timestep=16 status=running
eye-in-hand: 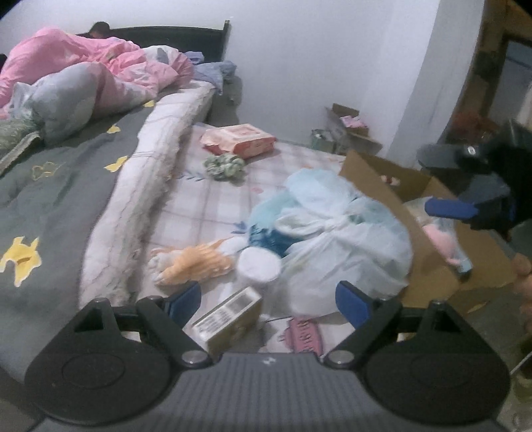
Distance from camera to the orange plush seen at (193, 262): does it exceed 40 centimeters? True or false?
false
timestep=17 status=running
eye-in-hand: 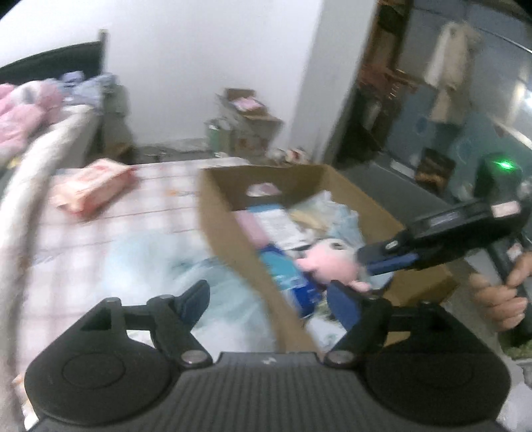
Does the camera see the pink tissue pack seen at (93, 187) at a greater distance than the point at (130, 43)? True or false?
false
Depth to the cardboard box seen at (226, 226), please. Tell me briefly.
Depth: 31.3 centimeters.
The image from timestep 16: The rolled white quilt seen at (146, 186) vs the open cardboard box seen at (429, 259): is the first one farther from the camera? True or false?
true
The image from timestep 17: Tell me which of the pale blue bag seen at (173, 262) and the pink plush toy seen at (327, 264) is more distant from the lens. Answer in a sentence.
The pink plush toy, it's more distant.
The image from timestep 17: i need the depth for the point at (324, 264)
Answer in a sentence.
The camera is 35.4 centimeters from the point at (324, 264).
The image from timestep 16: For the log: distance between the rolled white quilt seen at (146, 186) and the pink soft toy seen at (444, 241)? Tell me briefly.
Around 53.0 centimeters.
